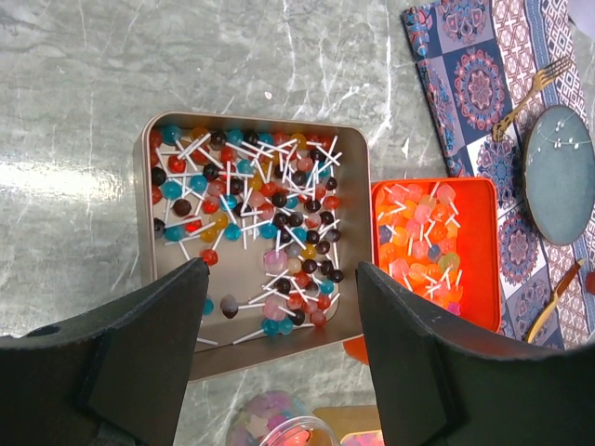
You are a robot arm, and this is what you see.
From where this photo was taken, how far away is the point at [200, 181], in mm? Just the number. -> 289
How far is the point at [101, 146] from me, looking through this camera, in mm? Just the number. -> 266
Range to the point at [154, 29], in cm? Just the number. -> 28.2
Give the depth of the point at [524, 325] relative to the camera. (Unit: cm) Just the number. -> 54.5
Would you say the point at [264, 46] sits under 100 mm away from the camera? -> nope
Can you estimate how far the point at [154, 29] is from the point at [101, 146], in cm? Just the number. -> 10.2
